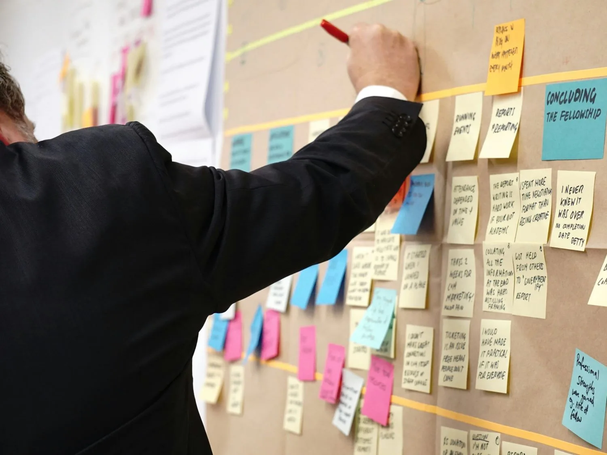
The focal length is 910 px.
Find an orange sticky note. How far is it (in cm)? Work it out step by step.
Position in the image: (506, 58)
Edges: (498, 94), (513, 20)
Apparent size = sqrt((513 - 498)^2 + (94 - 20)^2) = 76 px
Physical size ≈ 7.7 cm
Distance from the camera = focal length * physical size / apparent size = 910 * 7.7 / 76 = 92.2 cm
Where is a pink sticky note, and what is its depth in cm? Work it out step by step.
Position in the image: (378, 390)
Edges: (376, 422), (381, 358)
Apparent size = sqrt((381 - 376)^2 + (422 - 358)^2) = 64 px
Physical size ≈ 7.3 cm
Distance from the camera = focal length * physical size / apparent size = 910 * 7.3 / 64 = 103.8 cm
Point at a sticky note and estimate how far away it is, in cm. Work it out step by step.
Position in the image: (573, 209)
Edges: (568, 248), (578, 170)
Apparent size = sqrt((578 - 568)^2 + (248 - 170)^2) = 79 px
Physical size ≈ 7.6 cm
Distance from the camera = focal length * physical size / apparent size = 910 * 7.6 / 79 = 87.5 cm
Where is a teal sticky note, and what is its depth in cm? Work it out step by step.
Position in the image: (376, 319)
Edges: (364, 345), (389, 289)
Apparent size = sqrt((389 - 364)^2 + (345 - 289)^2) = 61 px
Physical size ≈ 7.0 cm
Distance from the camera = focal length * physical size / apparent size = 910 * 7.0 / 61 = 104.4 cm
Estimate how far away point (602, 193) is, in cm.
85.2
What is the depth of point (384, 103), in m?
0.93
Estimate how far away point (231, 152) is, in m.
1.28
